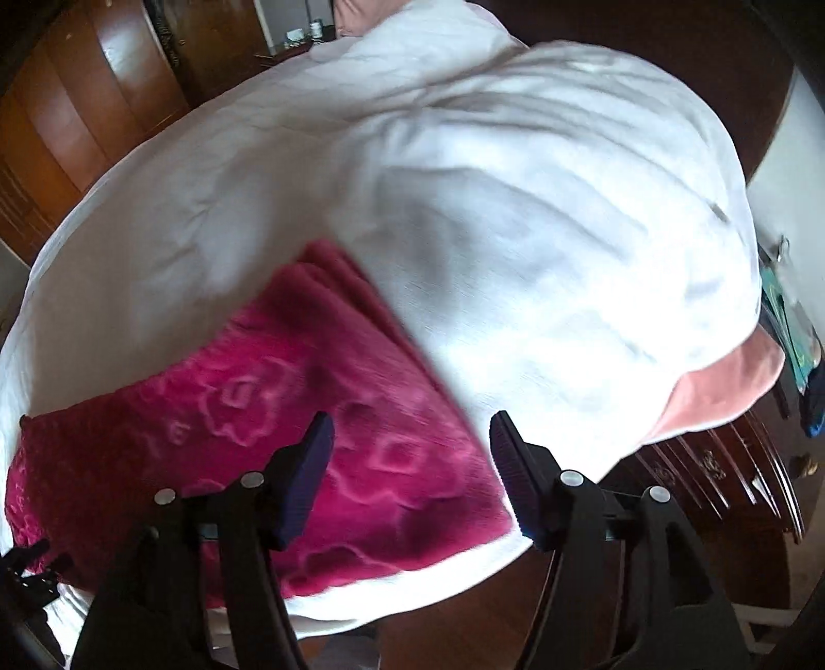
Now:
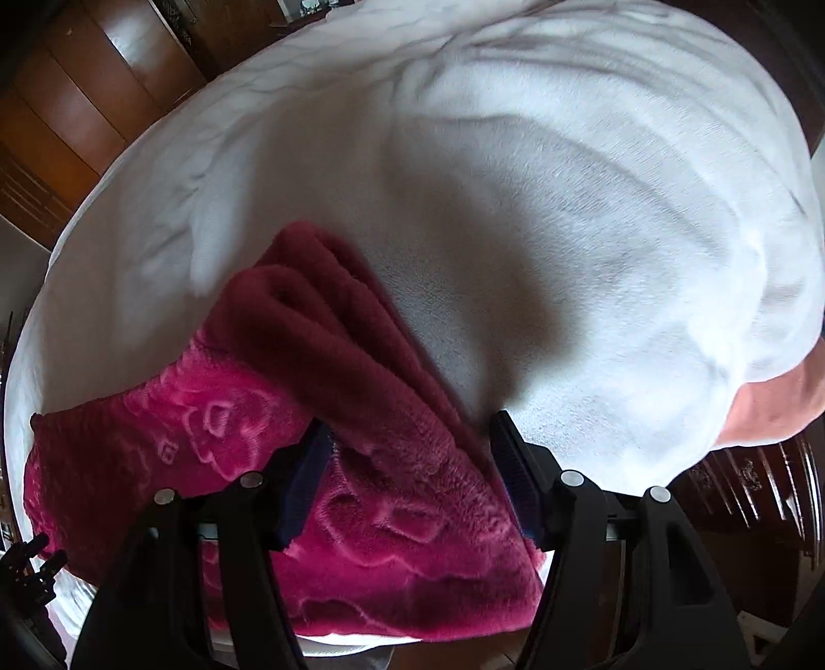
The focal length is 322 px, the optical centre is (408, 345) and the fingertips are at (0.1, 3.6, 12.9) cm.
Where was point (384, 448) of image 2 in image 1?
[381, 395]
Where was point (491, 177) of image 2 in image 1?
[451, 214]
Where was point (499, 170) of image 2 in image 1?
[457, 209]
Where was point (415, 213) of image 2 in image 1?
[397, 240]
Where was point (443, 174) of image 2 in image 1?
[417, 212]
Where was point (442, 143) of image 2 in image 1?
[416, 189]
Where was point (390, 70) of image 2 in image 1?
[376, 127]
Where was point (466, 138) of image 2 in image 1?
[433, 185]
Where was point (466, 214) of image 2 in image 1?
[432, 240]
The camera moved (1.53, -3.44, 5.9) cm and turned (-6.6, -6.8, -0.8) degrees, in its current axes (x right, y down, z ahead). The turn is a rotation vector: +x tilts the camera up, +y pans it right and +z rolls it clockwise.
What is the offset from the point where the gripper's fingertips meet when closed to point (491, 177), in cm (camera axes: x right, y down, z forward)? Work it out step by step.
In image 1: (451, 214)
Lens distortion: too large to triangulate
Depth ≈ 14.0 cm
Right of the camera ≈ 4.1 cm
Down from the camera ≈ -8.4 cm
Offset = (right, down, depth) - fingertips = (4.1, -8.4, 14.0) - (0.1, 3.6, 12.9) = (4.0, -12.0, 1.1) cm
If I closed now, would that point be between the fingertips? no
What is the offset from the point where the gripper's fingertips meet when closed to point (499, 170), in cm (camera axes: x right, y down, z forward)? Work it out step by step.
In image 1: (457, 209)
Lens distortion: too large to triangulate
Depth ≈ 13.9 cm
Right of the camera ≈ 4.6 cm
Down from the camera ≈ -8.8 cm
Offset = (right, down, depth) - fingertips = (4.6, -8.8, 13.9) - (0.1, 3.6, 12.9) = (4.5, -12.4, 1.0) cm
If I closed now, would that point be between the fingertips? no
